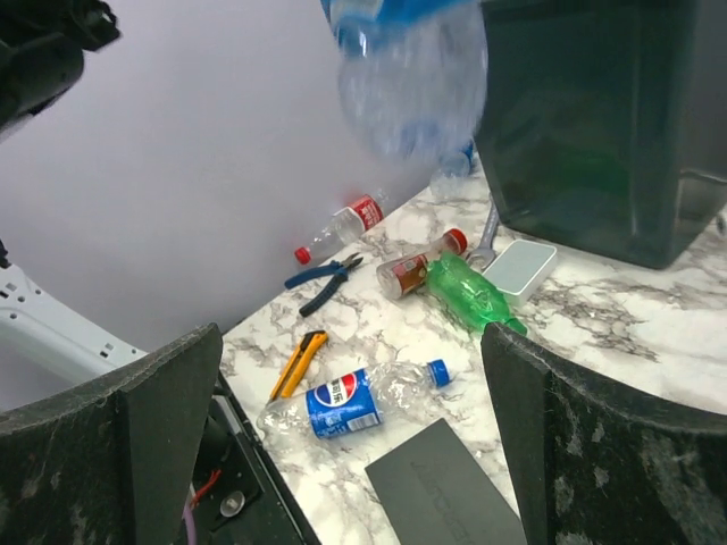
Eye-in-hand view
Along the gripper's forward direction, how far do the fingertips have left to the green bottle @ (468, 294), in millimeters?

It's 265 mm.

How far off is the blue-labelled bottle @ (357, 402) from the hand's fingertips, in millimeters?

Roughly 380 mm.

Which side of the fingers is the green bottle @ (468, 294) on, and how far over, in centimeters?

For the green bottle @ (468, 294): 13.6 cm right.

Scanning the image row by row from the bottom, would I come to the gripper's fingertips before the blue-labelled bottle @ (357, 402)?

No.

